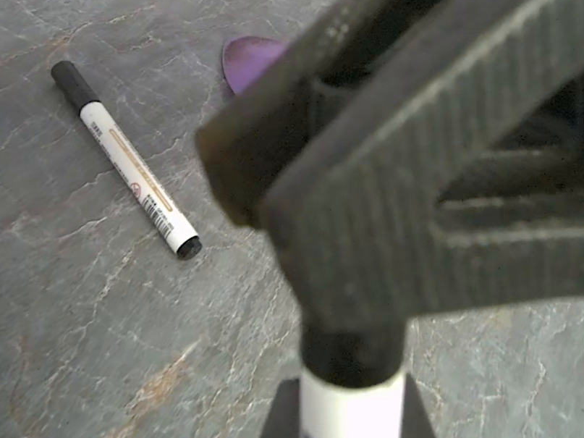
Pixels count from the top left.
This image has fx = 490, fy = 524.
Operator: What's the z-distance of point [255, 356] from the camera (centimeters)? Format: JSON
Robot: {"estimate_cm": 26.2}
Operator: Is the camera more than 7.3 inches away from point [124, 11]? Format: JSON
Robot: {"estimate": true}
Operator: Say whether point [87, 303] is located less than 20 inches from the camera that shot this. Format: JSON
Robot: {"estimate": true}
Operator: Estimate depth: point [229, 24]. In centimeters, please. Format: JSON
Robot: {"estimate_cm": 37.2}
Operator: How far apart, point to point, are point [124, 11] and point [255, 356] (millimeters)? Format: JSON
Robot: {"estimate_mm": 241}
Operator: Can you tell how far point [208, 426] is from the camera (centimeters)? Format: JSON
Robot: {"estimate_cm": 24.3}
